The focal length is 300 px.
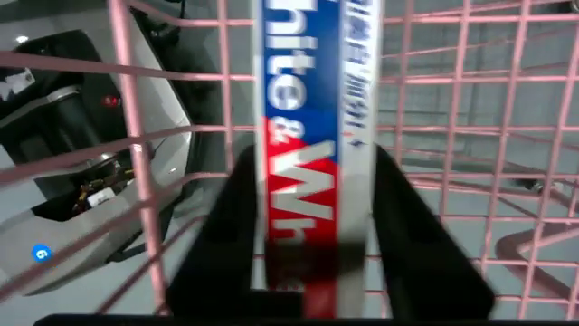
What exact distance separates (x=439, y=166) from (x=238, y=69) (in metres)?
0.544

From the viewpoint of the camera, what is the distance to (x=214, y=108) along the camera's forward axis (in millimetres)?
721

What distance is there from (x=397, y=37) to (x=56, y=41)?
2.207 feet

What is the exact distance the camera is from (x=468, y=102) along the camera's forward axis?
0.676m

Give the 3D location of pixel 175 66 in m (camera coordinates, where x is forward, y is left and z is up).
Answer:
(0.728, 0.259, 0.239)

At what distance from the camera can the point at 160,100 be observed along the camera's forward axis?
1.838ft

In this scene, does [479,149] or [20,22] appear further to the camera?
[479,149]

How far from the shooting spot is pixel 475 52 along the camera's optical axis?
645 mm

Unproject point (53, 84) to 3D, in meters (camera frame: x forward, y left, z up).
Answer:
(0.583, 0.441, 0.155)

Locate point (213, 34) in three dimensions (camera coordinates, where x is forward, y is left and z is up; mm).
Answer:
(717, 166, 311)

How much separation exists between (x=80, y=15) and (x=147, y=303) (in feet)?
2.541

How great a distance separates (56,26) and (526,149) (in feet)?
3.296

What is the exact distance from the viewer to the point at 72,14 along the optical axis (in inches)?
20.53

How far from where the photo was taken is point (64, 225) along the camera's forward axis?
0.639 metres

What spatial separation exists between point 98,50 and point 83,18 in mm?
53

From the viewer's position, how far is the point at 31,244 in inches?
25.89

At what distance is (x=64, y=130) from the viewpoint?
610mm

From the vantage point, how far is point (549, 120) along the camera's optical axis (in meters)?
0.666

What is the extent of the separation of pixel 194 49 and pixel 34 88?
0.326 metres

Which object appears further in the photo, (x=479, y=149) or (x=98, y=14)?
(x=479, y=149)

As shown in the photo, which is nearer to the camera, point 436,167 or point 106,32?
point 106,32
